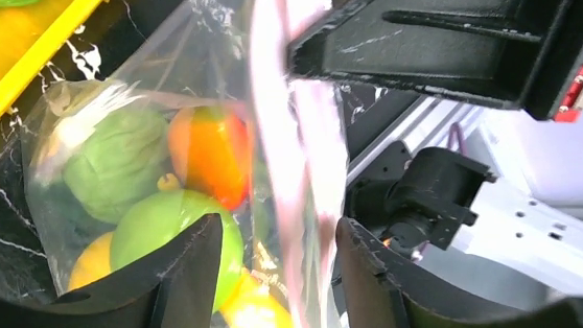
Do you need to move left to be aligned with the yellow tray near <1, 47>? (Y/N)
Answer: Y.
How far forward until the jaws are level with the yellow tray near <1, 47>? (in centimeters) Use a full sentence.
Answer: The along-axis distance from the fingertips to the yellow tray near <1, 47> works out to 19.8 centimeters.
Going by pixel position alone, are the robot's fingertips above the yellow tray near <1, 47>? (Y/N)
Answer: N.
